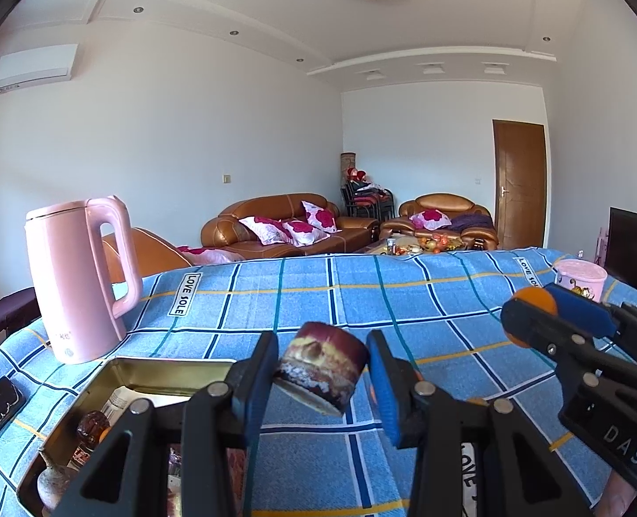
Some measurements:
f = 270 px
From the camera's viewpoint, the farther of the open gold metal box at (123, 373) and the small round maroon tin at (321, 367) is the open gold metal box.
The estimated distance from the blue checked cloth at (373, 304) to the open gold metal box at (123, 373) is 33 cm.
The z-distance from the camera to the surface at (149, 213) is 200 cm.
